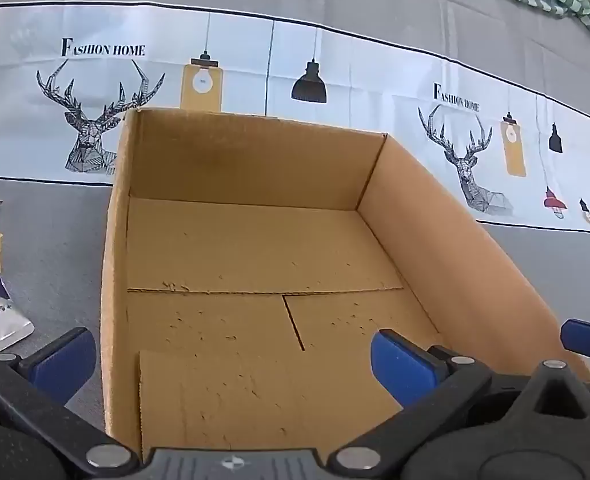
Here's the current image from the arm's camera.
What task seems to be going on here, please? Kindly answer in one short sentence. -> The gripper seems to be positioned at an open cardboard box, perhaps to put something in it or take something out.
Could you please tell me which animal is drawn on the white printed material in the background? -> A deer with antlers
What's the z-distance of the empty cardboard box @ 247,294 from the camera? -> 37 centimetres.
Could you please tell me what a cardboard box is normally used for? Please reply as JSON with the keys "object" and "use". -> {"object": "cardboard box", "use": "storing, packing or shipping items"}
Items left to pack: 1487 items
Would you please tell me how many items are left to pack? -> 1487 items
